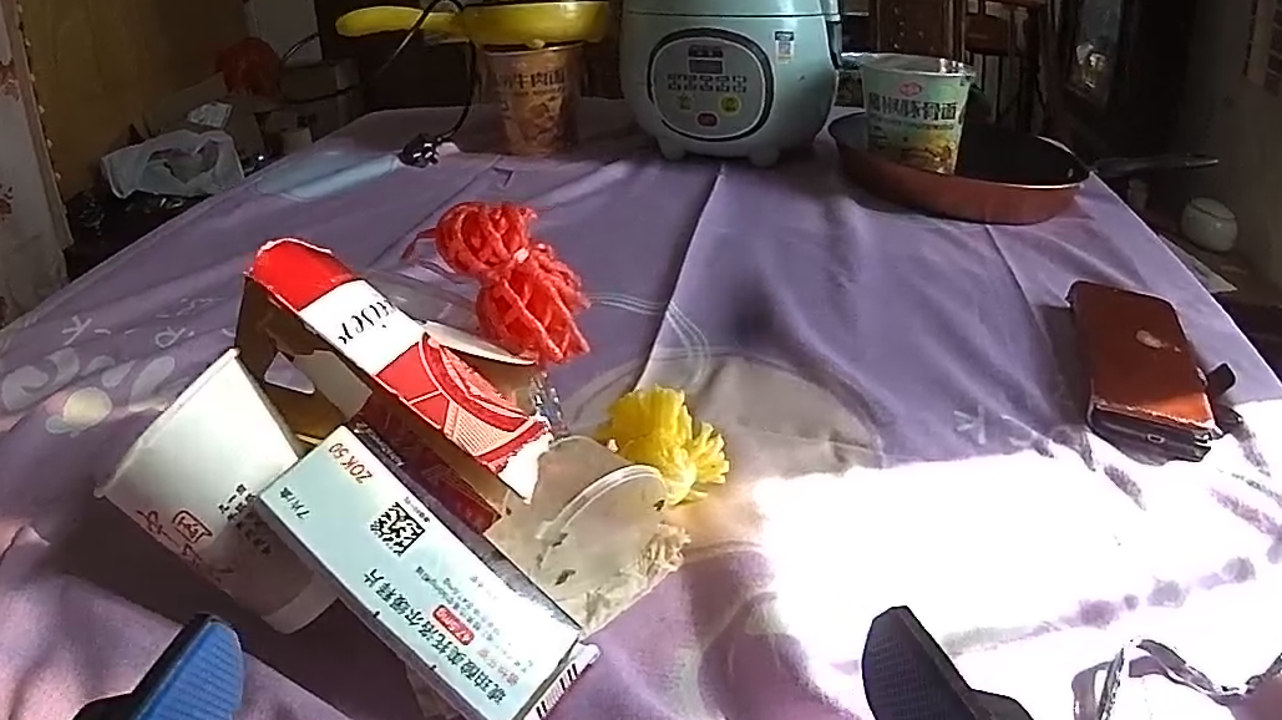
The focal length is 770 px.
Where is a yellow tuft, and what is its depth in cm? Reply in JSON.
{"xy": [670, 432], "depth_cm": 28.5}
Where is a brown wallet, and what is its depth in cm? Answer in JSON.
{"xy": [1146, 365], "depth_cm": 32.1}
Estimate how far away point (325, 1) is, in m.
2.338
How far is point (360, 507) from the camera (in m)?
0.225
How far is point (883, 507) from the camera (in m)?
0.291
